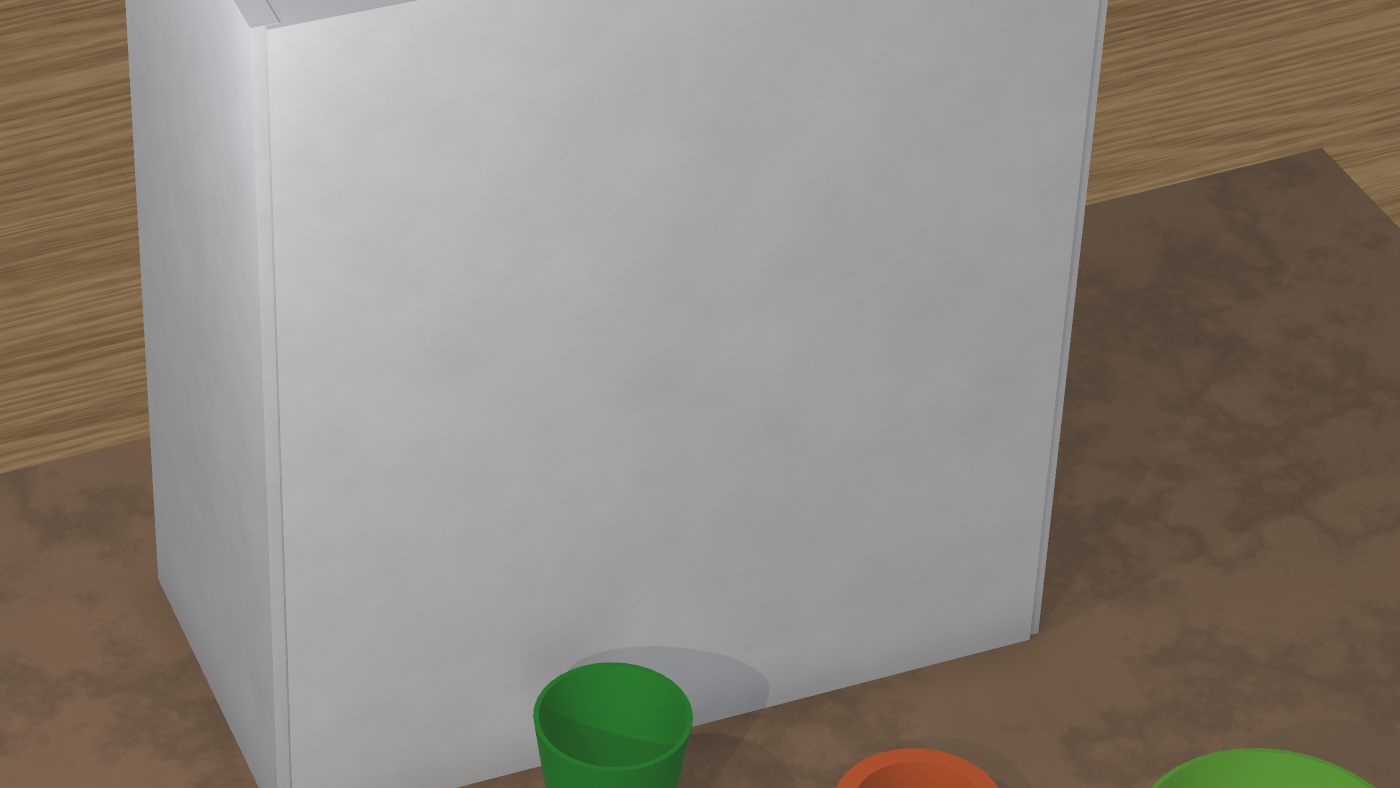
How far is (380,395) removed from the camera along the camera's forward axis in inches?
90.09

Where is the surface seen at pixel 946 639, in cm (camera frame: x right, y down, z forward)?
(14.7, 14.6, 257.6)

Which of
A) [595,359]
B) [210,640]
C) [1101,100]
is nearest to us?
[595,359]

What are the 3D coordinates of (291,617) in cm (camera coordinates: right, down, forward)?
(-22.3, 12.2, 235.8)

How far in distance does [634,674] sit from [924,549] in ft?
0.67

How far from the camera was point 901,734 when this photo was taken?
253.6cm

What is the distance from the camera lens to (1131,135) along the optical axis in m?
4.44

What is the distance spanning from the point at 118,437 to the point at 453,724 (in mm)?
1597

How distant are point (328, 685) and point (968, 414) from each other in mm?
396

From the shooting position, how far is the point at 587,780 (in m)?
2.37

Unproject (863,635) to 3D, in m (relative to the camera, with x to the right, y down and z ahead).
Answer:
(0.096, 0.142, 2.546)

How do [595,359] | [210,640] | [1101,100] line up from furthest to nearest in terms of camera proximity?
[1101,100]
[210,640]
[595,359]

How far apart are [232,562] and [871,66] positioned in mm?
461

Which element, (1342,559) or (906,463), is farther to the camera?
(1342,559)

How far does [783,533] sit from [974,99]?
0.29 m

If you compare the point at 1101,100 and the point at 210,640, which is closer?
the point at 210,640

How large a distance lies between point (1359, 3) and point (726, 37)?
2519 millimetres

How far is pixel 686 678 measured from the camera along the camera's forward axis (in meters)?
2.51

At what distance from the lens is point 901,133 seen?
2323 millimetres

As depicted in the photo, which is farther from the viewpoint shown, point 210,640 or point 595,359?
point 210,640

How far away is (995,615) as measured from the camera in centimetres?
258.1

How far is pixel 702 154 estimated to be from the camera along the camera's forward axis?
2277 millimetres

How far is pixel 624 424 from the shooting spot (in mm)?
2370
